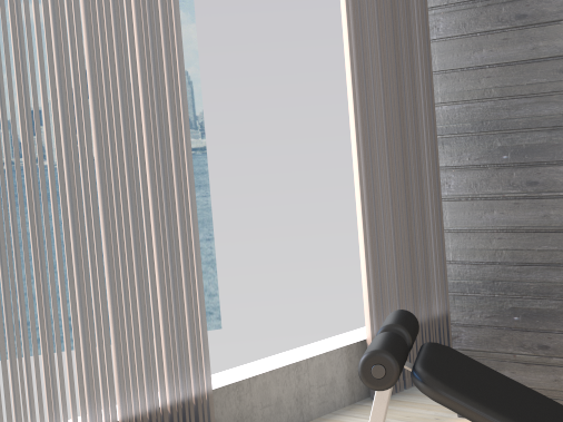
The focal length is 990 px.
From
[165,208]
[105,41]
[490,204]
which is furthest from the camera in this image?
[490,204]

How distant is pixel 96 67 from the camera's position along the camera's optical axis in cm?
332

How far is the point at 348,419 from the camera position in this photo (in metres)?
4.09

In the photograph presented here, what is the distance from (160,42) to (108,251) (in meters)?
0.75

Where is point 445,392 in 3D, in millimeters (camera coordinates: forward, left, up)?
(1903, -319, -352)

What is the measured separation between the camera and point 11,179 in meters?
3.06

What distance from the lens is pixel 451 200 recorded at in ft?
12.7

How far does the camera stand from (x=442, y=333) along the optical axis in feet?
15.3

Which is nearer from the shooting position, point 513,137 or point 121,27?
point 121,27

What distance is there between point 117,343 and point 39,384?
306mm

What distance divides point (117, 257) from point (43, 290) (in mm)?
282

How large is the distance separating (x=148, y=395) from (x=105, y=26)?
1261 mm

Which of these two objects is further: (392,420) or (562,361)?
(392,420)

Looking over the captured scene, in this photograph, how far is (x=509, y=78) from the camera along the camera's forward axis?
3631mm

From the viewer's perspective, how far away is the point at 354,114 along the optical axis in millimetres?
4234

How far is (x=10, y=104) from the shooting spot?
3.06 meters

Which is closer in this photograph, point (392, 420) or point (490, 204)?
point (490, 204)

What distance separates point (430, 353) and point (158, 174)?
1.62m

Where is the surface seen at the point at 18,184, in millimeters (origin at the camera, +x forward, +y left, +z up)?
(3076, 793, 82)

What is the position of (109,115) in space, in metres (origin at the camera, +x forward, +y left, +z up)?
(3.32, 0.56, 0.32)

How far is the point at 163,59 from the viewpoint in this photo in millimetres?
3476

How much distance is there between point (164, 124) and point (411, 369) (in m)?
1.71

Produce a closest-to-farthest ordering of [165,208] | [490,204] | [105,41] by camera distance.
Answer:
[105,41], [165,208], [490,204]
